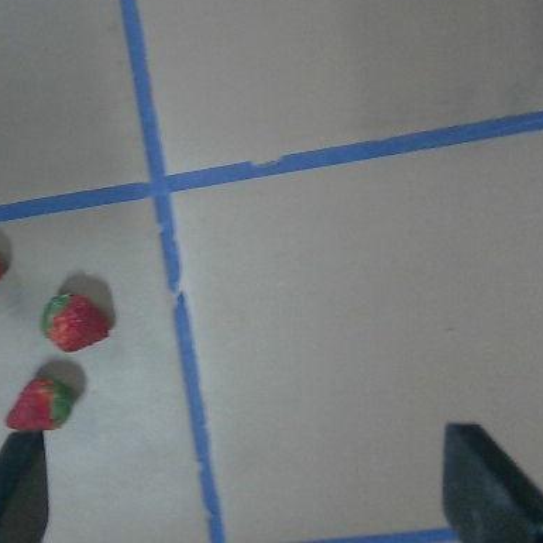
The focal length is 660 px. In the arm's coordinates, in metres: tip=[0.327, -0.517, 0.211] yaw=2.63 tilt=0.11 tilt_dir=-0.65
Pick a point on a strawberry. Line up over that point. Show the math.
Strawberry: pixel (74, 323)
Going straight down, the gripper lands at: (256, 273)
Offset right in the picture ≈ -0.101 m
Offset up in the picture ≈ -0.023 m
Picture right, in the arm's axes = (cos(yaw), sin(yaw)) = (cos(2.63), sin(2.63)) = (-0.872, 0.490)
Picture up, in the arm's axes = (-sin(yaw), cos(yaw)) = (-0.490, -0.872)
Move = offset right · picture right + offset up · picture up = -0.101 · (-0.872, 0.490) + (-0.023) · (-0.490, -0.872) = (0.099, -0.029) m
Target = tip + move = (0.327, -0.517) + (0.099, -0.029) = (0.426, -0.546) m
Distance to move = √(0.099² + (-0.029)²) = 0.103 m
Lined up before moving (within 0.02 m)? 0.103 ≥ 0.02, so no
